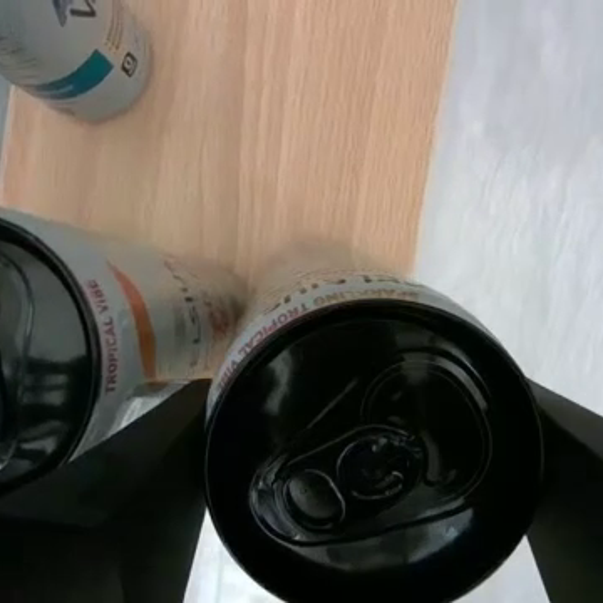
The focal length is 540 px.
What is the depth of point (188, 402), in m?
0.092
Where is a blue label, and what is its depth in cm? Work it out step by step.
Location: (84, 77)
Opposite edges: (43, 98), (109, 61)
Apparent size = √((109 − 43)² + (98 − 61)²) = 76 px
Actual size ≈ 2.9 cm
Depth = focal length × actual size / apparent size = 540 × 2.9 / 76 = 20.6 cm
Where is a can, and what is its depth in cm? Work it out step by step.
Location: (376, 461)
Opposite edges: (217, 379), (528, 521)
Apparent size = √((528 − 217)² + (521 − 379)²) = 342 px
Actual size ≈ 5.4 cm
Depth = focal length × actual size / apparent size = 540 × 5.4 / 342 = 8.5 cm
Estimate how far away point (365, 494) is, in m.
0.084
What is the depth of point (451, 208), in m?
0.375
